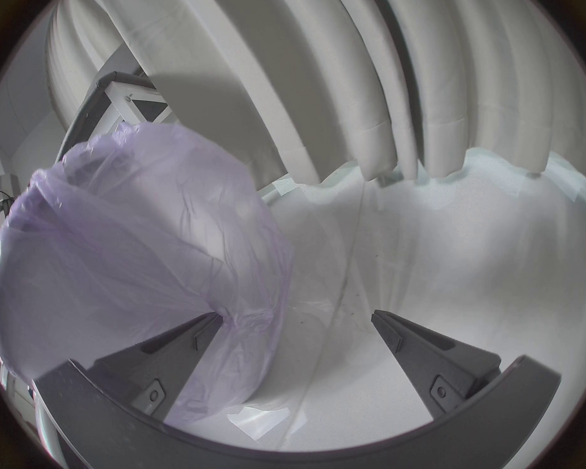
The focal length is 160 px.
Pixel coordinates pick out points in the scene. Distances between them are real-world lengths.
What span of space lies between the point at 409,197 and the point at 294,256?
0.21 m

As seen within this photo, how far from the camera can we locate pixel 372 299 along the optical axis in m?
0.17

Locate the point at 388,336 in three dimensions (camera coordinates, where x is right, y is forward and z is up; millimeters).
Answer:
(50, 69, -53)

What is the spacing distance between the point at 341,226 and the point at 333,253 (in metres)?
0.05

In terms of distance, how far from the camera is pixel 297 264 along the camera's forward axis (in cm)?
24.9

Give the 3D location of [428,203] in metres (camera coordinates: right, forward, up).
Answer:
(0.205, 0.201, 0.047)

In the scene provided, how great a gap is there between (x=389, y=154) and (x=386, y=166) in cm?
1.9

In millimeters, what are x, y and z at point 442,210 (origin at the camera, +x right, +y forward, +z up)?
(216, 184, 35)

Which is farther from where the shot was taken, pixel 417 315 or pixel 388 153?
pixel 388 153

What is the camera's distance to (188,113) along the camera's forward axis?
0.27m

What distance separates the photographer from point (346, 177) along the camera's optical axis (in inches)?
12.89

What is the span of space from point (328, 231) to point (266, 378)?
0.23m

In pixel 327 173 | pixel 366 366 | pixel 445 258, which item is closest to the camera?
pixel 366 366

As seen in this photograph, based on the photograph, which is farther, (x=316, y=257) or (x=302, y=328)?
(x=316, y=257)

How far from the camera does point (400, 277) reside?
0.17 metres

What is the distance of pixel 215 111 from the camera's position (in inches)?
11.29

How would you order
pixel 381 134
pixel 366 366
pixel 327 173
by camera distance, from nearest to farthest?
pixel 366 366, pixel 381 134, pixel 327 173

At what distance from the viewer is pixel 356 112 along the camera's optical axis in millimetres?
170

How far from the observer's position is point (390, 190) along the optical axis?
0.820ft

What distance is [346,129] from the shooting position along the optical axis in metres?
0.27

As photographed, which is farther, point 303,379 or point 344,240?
point 344,240

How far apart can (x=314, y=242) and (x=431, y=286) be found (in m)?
0.17

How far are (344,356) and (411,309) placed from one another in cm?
8.6
